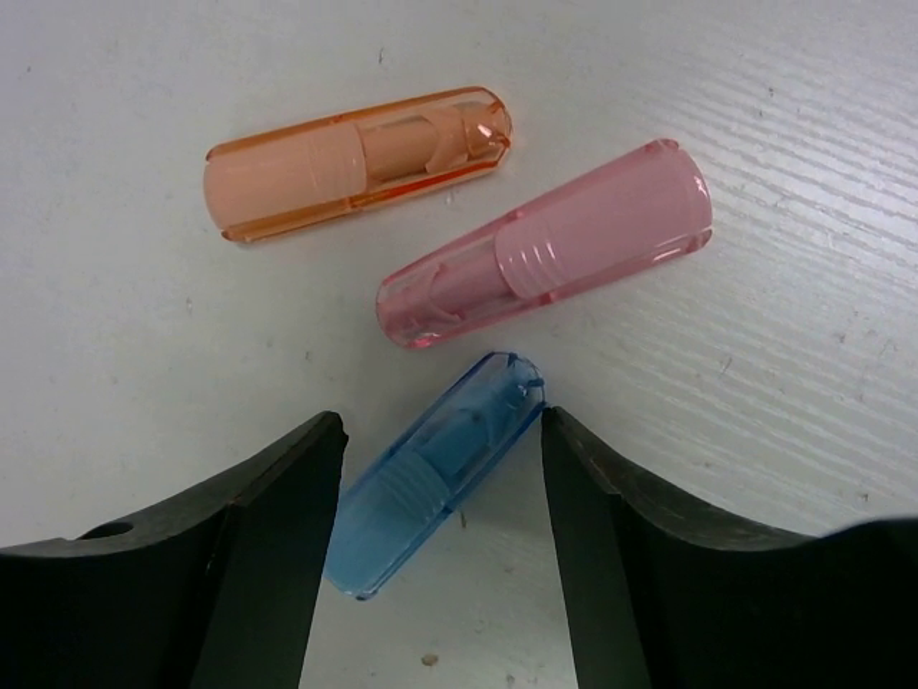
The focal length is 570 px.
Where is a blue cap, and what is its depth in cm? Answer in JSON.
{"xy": [438, 474], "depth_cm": 14.9}
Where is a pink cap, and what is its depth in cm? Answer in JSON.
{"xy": [545, 263], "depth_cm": 13.5}
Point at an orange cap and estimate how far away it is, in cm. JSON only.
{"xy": [359, 162], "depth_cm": 14.2}
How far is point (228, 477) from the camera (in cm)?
9.8
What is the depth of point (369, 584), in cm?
15.9
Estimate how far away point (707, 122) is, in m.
0.131
